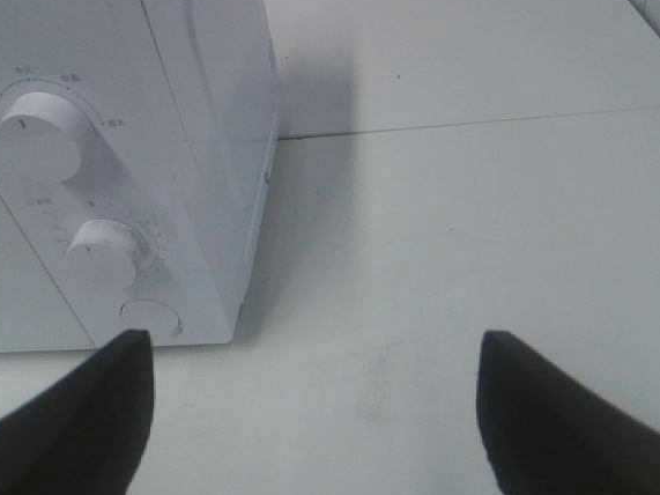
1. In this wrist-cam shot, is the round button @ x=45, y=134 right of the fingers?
No
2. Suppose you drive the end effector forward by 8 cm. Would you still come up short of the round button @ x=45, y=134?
Yes
